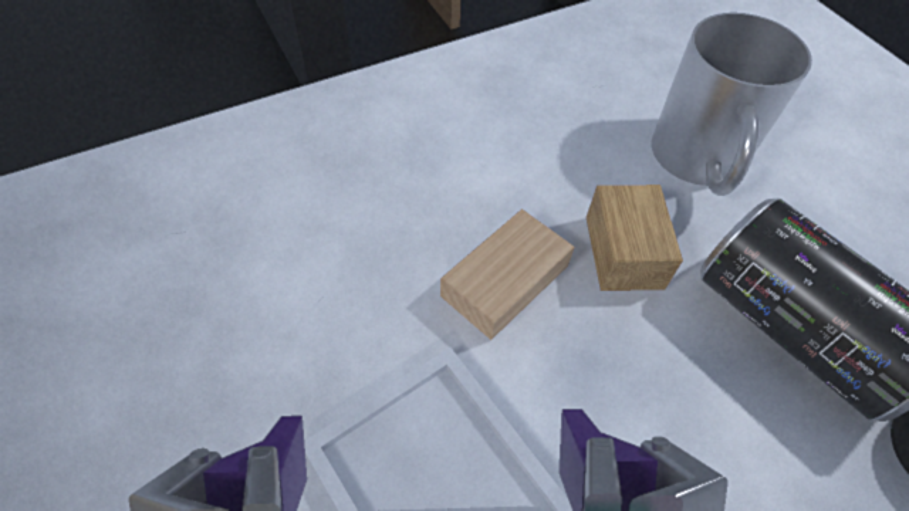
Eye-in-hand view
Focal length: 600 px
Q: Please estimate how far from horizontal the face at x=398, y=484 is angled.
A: approx. 0°
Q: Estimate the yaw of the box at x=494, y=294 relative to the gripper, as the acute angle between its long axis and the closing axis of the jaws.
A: approx. 44°
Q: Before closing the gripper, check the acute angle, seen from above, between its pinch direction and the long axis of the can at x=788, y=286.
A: approx. 53°
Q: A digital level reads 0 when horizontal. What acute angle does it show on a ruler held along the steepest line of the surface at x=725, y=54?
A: approx. 89°
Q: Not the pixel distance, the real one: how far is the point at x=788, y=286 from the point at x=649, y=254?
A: approx. 7.4 centimeters
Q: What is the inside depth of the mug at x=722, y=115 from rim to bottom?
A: approx. 9.0 centimeters
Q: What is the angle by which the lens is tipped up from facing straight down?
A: approx. 34°
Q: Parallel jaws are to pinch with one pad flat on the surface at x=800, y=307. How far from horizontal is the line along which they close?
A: approx. 32°
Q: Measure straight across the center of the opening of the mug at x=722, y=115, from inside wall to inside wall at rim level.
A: approx. 7.1 centimeters
